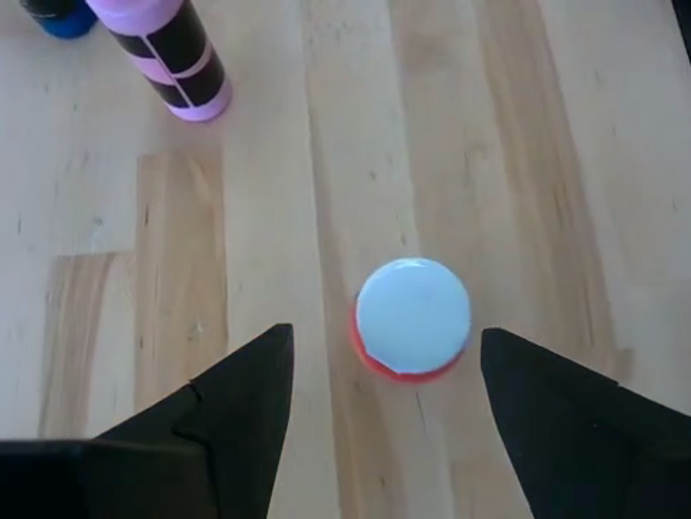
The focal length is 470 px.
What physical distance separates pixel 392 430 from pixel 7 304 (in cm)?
18.8

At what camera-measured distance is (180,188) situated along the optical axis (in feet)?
0.75

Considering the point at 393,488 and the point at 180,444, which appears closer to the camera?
the point at 180,444

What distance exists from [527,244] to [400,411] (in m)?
0.09

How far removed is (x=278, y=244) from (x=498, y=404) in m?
0.14

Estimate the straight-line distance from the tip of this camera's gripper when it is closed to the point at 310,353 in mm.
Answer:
102

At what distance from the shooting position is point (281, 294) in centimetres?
21.2

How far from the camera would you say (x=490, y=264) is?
210mm

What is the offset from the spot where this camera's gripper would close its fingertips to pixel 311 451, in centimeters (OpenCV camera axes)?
(-2.5, 6.1, 8.7)

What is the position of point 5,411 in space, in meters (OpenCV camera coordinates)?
(-0.153, 0.068, 0.207)

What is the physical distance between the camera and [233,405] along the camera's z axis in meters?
0.07

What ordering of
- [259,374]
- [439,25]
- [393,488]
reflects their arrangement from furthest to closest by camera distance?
[439,25] → [393,488] → [259,374]

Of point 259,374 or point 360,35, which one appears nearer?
point 259,374

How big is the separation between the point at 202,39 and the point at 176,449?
18.9 cm

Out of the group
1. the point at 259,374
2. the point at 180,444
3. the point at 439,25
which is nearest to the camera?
the point at 180,444

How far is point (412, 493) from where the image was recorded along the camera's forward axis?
0.19 meters

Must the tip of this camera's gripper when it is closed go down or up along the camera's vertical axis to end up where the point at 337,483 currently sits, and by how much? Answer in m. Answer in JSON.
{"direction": "down", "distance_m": 0.073}

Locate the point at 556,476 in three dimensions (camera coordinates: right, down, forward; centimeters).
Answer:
(3.4, 3.5, 7.5)

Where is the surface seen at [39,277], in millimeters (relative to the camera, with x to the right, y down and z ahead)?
(-146, 9, 221)

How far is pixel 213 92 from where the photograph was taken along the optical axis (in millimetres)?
221

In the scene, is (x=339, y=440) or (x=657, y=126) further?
(x=657, y=126)

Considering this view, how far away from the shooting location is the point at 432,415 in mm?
196

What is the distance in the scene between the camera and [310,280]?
0.21m

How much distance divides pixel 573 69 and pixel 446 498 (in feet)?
0.68

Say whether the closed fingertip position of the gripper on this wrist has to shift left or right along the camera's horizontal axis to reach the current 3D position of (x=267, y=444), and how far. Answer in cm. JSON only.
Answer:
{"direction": "left", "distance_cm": 2.5}

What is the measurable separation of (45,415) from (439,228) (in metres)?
0.20

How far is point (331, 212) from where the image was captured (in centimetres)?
22.0
